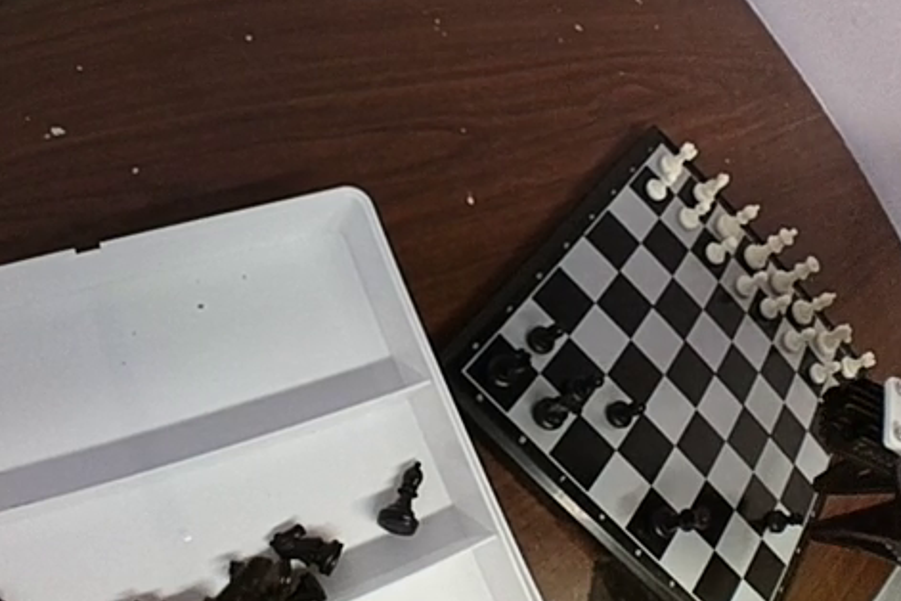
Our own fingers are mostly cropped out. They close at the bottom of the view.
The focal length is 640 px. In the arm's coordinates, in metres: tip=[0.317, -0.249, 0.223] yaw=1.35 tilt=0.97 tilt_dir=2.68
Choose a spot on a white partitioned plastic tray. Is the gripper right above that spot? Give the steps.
White partitioned plastic tray: at (71, 431)
Going straight down, the gripper lands at: (281, 578)
Error right in the image ≈ -0.105 m
Error up in the image ≈ 0.054 m
Image right, in the arm's axes = (cos(yaw), sin(yaw)) = (cos(1.35), sin(1.35)) = (0.219, 0.976)
Image up, in the arm's axes = (-sin(yaw), cos(yaw)) = (-0.976, 0.219)
Move = error right × image right + error up × image up = -0.105 × (0.219, 0.976) + 0.054 × (-0.976, 0.219) = (-0.076, -0.091) m
Goal = tip + move = (0.317, -0.249) + (-0.076, -0.091) = (0.241, -0.340) m
Length of the move = √((-0.076)² + (-0.091)²) = 0.119 m
Lined up (within 0.02 m)? 0.119 ≥ 0.02, so no
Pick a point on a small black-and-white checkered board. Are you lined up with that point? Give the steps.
Small black-and-white checkered board: at (657, 320)
Going straight down, the gripper lands at: (281, 578)
Error right in the image ≈ 0.217 m
Error up in the image ≈ 0.156 m
Image right, in the arm's axes = (cos(yaw), sin(yaw)) = (cos(1.35), sin(1.35)) = (0.219, 0.976)
Image up, in the arm's axes = (-sin(yaw), cos(yaw)) = (-0.976, 0.219)
Move = error right × image right + error up × image up = 0.217 × (0.219, 0.976) + 0.156 × (-0.976, 0.219) = (-0.105, 0.246) m
Goal = tip + move = (0.317, -0.249) + (-0.105, 0.246) = (0.212, -0.003) m
Length of the move = √((-0.105)² + 0.246²) = 0.267 m
Lined up (within 0.02 m)? 0.267 ≥ 0.02, so no
